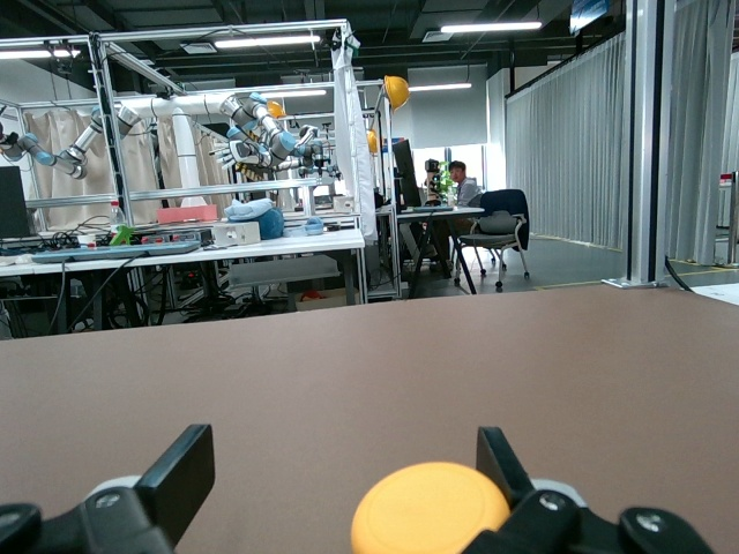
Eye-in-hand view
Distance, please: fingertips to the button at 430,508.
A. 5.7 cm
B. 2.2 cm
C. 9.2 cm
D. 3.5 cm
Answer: A.
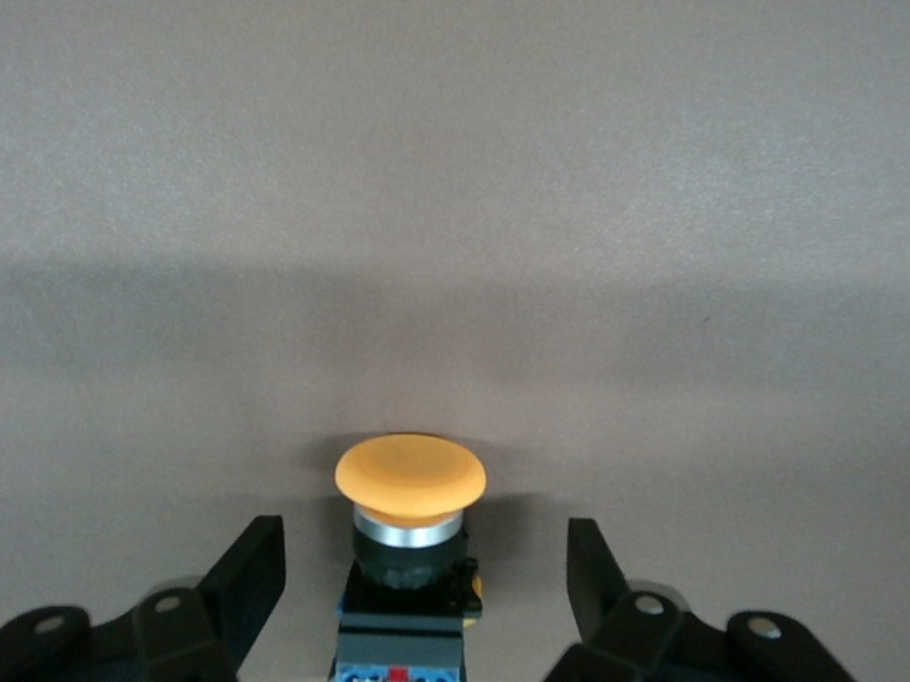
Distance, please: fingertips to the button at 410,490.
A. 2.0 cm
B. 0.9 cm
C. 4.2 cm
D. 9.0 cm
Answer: C.
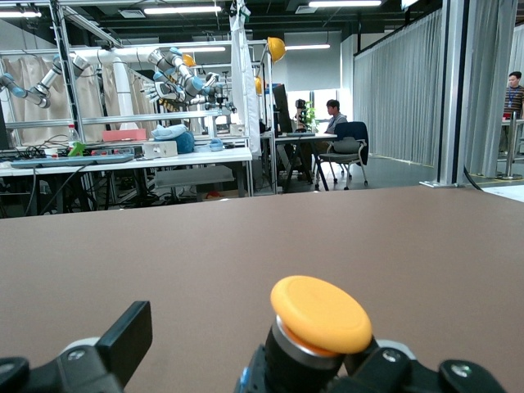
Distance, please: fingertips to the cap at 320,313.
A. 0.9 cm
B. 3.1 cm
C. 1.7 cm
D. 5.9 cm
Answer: D.
